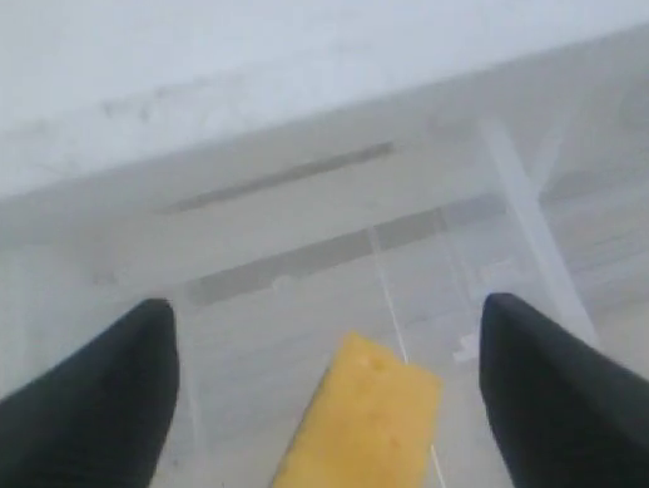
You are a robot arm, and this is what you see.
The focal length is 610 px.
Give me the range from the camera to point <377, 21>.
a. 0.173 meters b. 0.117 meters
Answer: a
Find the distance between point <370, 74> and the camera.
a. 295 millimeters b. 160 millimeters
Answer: b
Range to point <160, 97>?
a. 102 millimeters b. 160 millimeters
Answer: b
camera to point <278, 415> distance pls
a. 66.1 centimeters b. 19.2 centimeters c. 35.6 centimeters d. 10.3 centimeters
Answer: c
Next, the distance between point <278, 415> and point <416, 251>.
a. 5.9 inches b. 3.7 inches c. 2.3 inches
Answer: a
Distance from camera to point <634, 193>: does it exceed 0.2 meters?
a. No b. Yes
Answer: b
